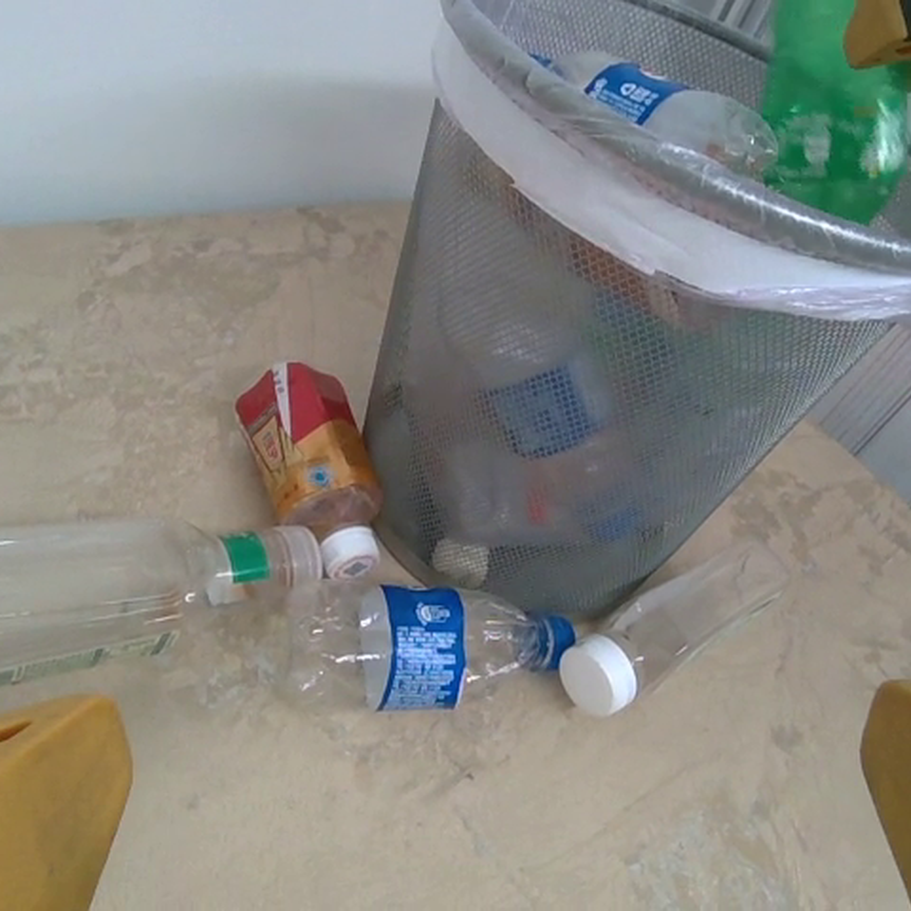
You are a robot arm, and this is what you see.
[request] If you convert top-origin pixel y to y-up coordinates using y' = height - y, which has the larger y', the green bottle at x=832, y=114 or the blue-labelled bottle at x=414, y=646?
[reply] the green bottle
[request] From the wrist camera's view, which side of the green bottle at x=832, y=114 faces away from the gripper: left or right?
[reply] right
[request] Does the green bottle at x=832, y=114 sit sideways between the blue-labelled bottle at x=414, y=646 and the image's left edge?
[reply] no
